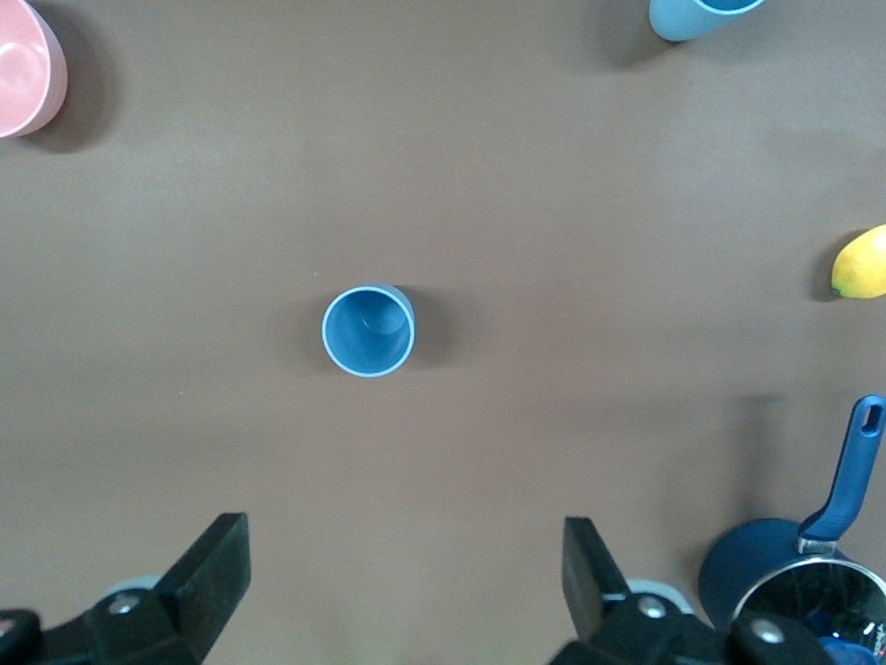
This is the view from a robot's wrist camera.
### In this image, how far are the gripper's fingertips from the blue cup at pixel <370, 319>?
roughly 40.2 centimeters

